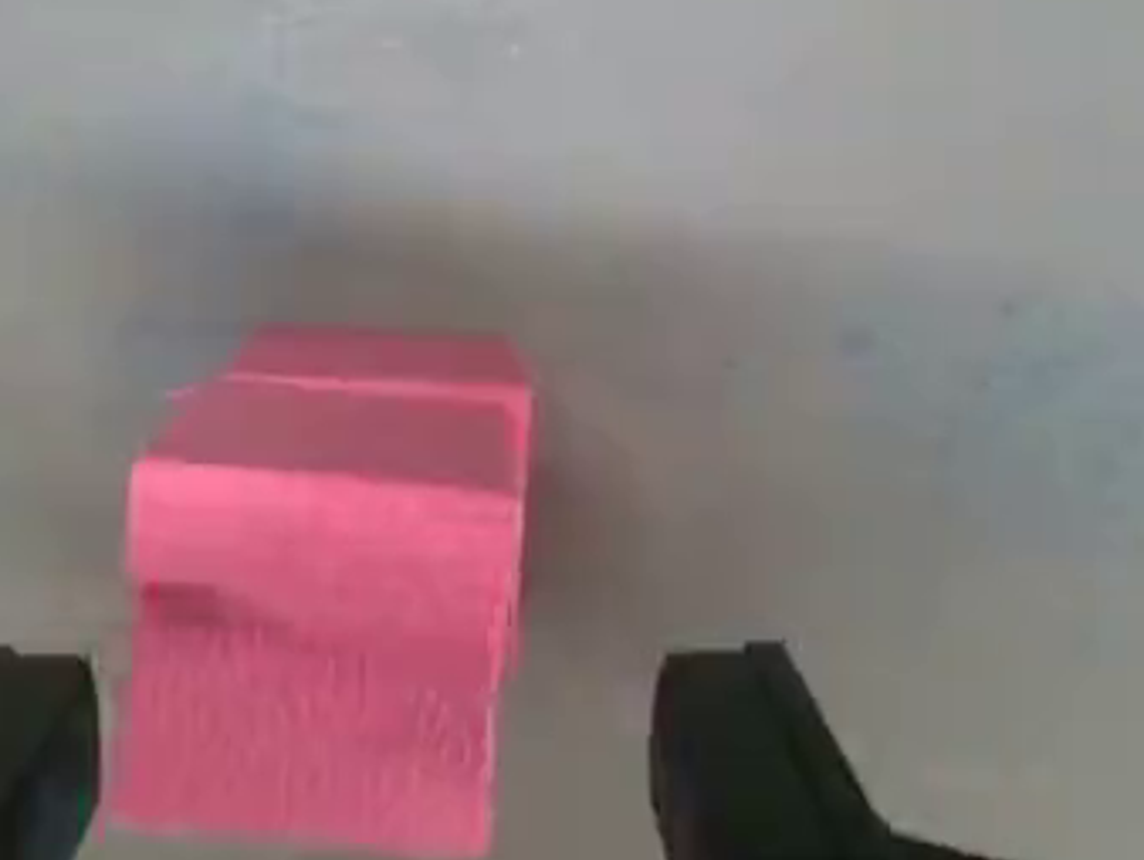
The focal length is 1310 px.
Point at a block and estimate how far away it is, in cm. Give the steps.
Location: (330, 584)
Edge pixels: (131, 575), (515, 605)
Apparent size = √((515 − 131)² + (605 − 575)²) = 385 px
Physical size ≈ 5.9 cm
Distance = focal length × physical size ÷ apparent size = 1310 × 5.9 ÷ 385 = 20.1 cm
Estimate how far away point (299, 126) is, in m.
0.31
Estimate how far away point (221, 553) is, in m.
0.20
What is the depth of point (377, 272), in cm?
31.3
